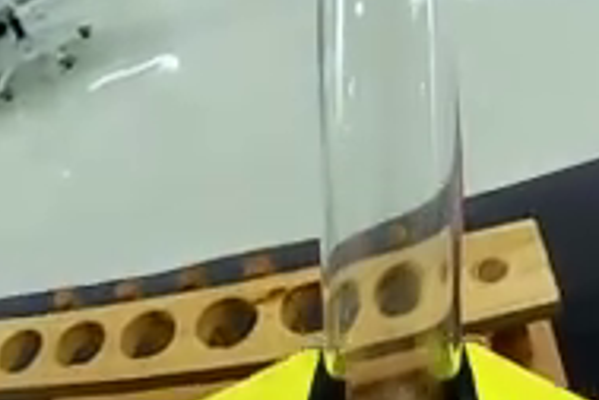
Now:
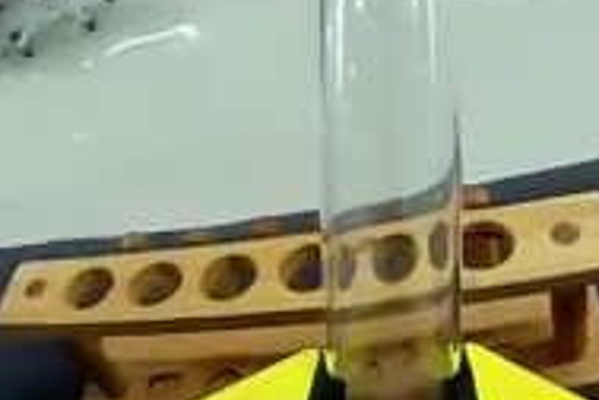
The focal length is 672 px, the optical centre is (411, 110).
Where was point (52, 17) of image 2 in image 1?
[29, 58]
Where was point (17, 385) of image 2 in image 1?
out of view
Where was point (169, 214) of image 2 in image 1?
[158, 247]
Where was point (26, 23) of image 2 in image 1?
[4, 66]
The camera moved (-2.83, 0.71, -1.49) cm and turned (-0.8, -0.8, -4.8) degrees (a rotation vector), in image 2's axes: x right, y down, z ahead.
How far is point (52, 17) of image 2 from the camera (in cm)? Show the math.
Same point in image 1: (29, 58)
Lens distortion: too large to triangulate
Depth by eye ≈ 283.7 cm
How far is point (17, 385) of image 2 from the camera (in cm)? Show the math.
Same point in image 1: out of view, so can't triangulate
Depth by eye ≈ 28.8 cm
